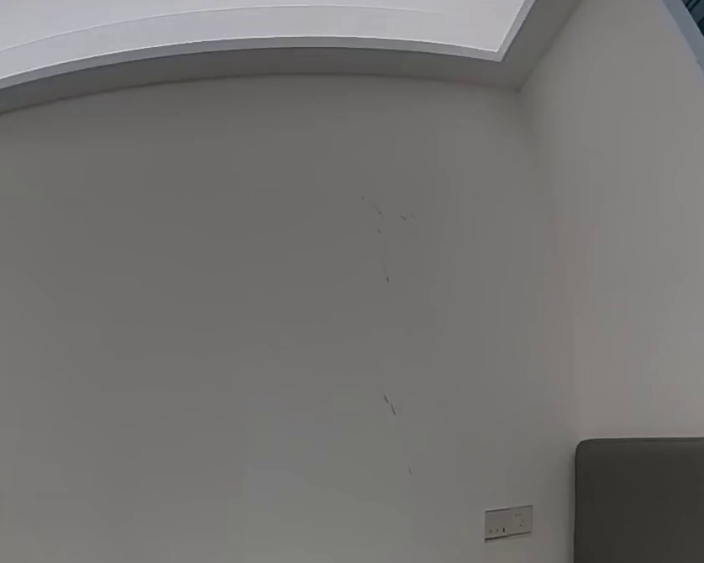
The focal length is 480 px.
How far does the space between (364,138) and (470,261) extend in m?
0.561

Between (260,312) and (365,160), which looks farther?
(365,160)

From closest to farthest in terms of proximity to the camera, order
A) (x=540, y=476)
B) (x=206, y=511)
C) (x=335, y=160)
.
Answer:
1. (x=206, y=511)
2. (x=540, y=476)
3. (x=335, y=160)

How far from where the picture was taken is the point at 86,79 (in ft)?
4.992

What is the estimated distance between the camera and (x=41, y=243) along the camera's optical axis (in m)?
1.387

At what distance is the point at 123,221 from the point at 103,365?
19.20 inches

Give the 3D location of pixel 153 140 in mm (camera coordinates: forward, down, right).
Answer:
(1566, -526, -673)

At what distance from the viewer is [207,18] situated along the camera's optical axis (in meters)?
1.517

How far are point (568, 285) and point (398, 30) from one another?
1.083 m

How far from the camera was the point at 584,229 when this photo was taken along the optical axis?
5.058ft

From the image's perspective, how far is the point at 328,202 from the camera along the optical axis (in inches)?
62.18

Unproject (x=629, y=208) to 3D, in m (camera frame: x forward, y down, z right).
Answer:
(1.307, -0.250, 0.833)

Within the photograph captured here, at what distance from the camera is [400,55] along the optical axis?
1.705 meters

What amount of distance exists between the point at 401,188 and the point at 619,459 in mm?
1092

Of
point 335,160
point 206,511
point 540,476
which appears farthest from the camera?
point 335,160

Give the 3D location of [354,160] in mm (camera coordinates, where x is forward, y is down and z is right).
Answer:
(1647, -422, 17)

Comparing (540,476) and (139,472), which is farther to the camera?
(540,476)

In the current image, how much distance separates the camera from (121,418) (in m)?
1.257

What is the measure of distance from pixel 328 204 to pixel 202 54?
0.716 metres

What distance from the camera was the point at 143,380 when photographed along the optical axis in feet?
4.279

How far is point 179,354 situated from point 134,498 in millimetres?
462

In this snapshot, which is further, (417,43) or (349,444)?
(417,43)

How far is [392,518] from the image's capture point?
4.262 ft
